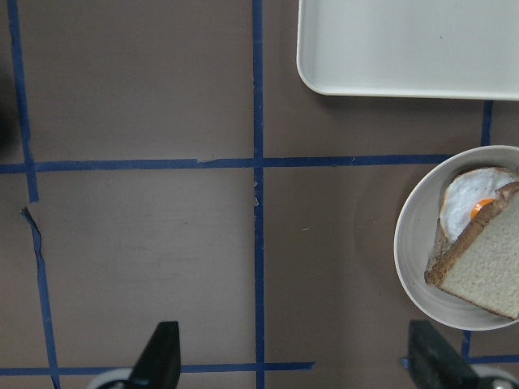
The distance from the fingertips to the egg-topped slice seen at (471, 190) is 303 mm.
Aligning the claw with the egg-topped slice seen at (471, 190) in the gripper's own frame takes 200 mm right and 39 mm up.
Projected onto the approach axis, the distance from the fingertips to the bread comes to 213 mm.
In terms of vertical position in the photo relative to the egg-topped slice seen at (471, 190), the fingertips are further down.
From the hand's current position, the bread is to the right.
